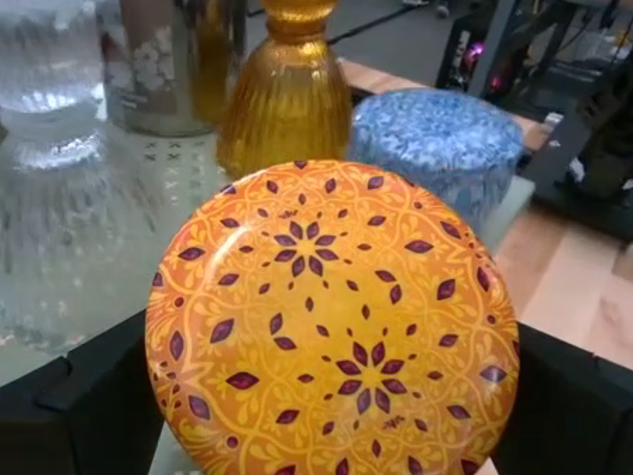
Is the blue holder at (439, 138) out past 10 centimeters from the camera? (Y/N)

Y

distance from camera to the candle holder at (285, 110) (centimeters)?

19.0

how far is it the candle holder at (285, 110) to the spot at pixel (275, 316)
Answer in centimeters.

13.7

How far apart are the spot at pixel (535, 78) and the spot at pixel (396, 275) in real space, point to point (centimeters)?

207.7

